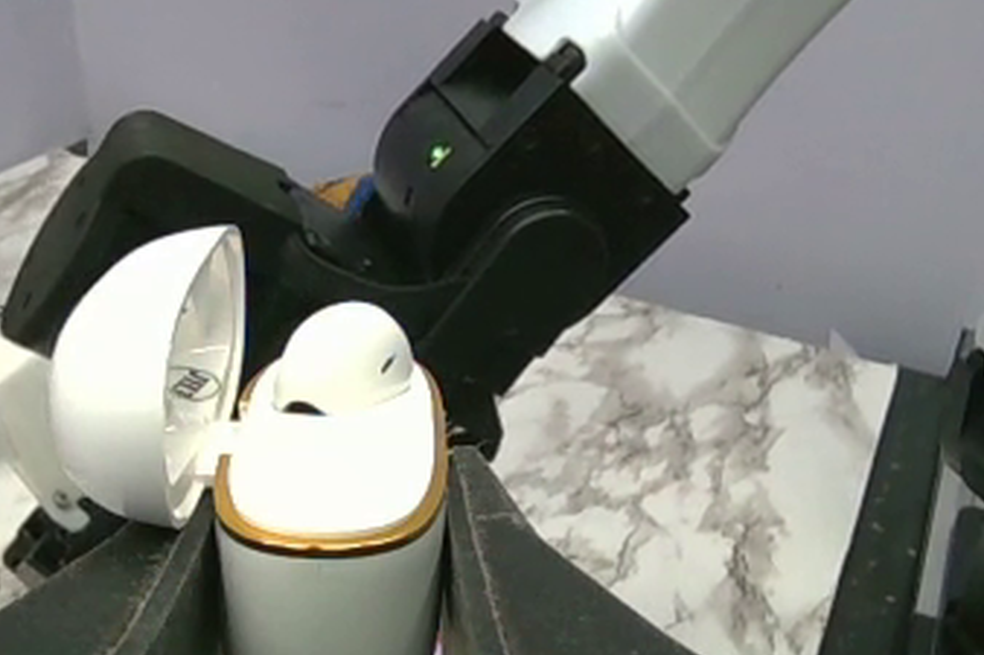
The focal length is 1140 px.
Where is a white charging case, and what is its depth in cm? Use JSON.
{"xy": [330, 499], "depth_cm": 10.8}
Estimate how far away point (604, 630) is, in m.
0.09
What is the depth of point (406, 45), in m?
0.85
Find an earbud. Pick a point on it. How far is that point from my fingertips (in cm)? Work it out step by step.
Where the fingertips would meet: at (343, 475), depth ~ 14.9 cm
Earbud: at (347, 362), depth ~ 13.0 cm
Ahead = object depth - fingertip depth = 13.0 - 14.9 = -1.9 cm
Right of the fingertips ~ 0.1 cm
Down from the fingertips ~ -1.5 cm
Straight-line distance = sqrt(ahead**2 + right**2 + down**2) = sqrt((-1.9)**2 + 0.1**2 + (-1.5)**2) = 2.4 cm
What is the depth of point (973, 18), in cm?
66.5
